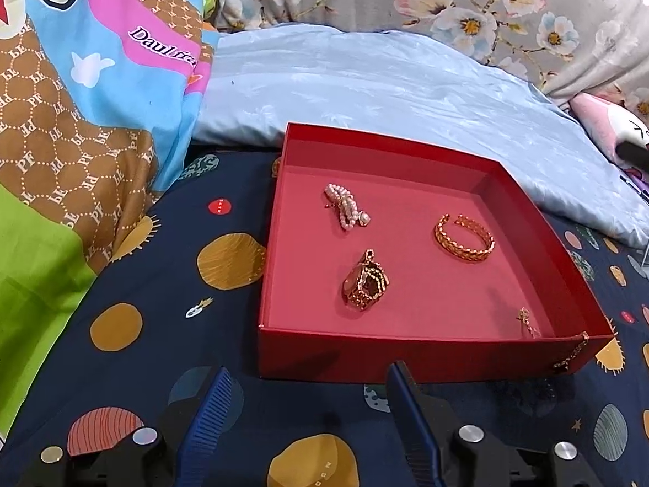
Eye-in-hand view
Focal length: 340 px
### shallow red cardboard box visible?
yes

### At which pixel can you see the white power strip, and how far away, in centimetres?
I can't see the white power strip here.

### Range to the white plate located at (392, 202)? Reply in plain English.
I can't spot any white plate.

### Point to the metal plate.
I can't spot any metal plate.

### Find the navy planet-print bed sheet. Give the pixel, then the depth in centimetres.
(218, 341), 19.2 centimeters

